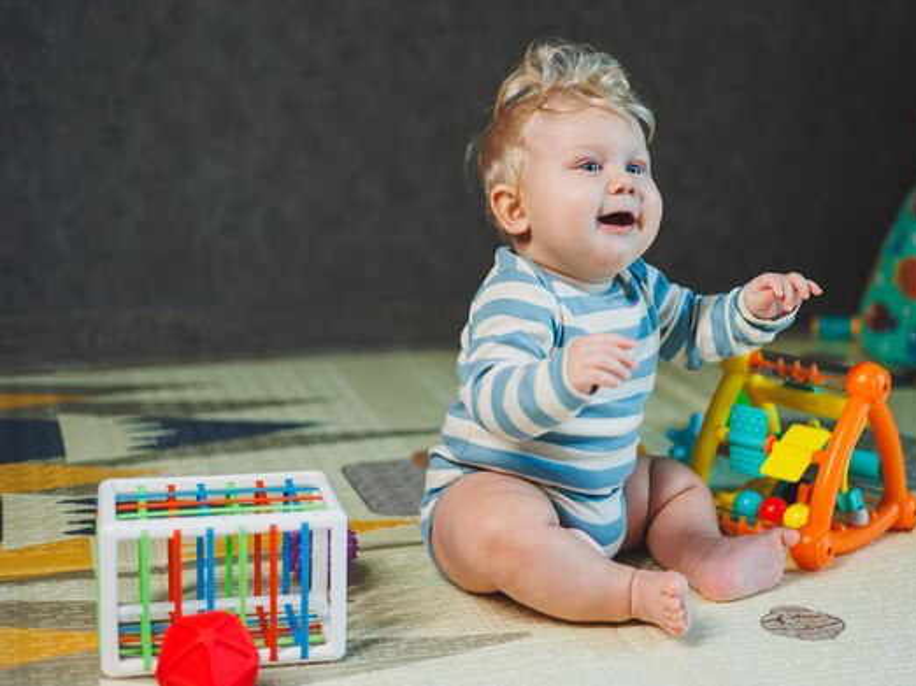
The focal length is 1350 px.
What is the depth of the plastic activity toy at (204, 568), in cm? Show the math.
Edges: (94, 567), (348, 567)
Actual size ≈ 18.7 cm
Apparent size = 348 - 94 = 254 px
Distance = focal length × actual size / apparent size = 1350 × 18.7 / 254 = 99.4 cm
